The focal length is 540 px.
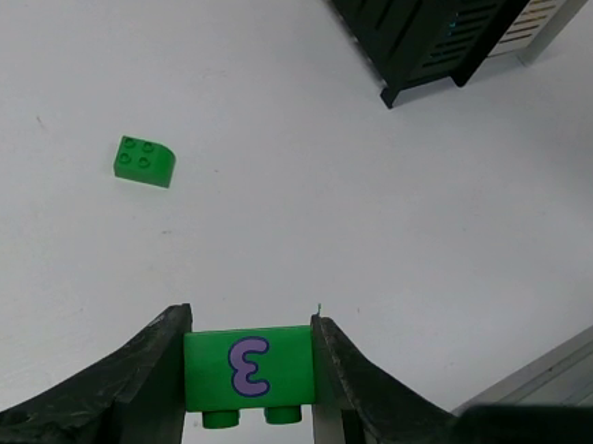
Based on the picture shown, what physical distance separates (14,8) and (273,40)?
0.257 metres

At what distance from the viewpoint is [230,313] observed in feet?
1.422

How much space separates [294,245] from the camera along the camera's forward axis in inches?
18.78

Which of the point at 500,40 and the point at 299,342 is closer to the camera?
the point at 299,342

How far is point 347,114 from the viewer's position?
56.1 cm

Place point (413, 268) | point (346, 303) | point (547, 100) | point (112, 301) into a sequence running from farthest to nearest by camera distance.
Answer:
point (547, 100) > point (413, 268) > point (346, 303) > point (112, 301)

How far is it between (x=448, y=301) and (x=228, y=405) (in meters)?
0.423

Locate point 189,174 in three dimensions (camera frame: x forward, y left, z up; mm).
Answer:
(483, 97, 43)

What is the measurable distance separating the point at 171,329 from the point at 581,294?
0.519 metres

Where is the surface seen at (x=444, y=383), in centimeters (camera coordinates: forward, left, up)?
(45.3, -12.6, -13.8)

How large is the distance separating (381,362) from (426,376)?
42 millimetres

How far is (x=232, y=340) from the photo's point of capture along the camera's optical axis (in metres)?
0.116

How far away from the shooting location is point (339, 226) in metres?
0.498

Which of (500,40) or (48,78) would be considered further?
(500,40)

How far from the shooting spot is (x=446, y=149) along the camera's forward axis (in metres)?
0.573

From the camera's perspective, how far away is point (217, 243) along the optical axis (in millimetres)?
459

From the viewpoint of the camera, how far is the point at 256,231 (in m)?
0.473

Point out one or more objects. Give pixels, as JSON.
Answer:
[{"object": "green brick", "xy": [249, 369]}]
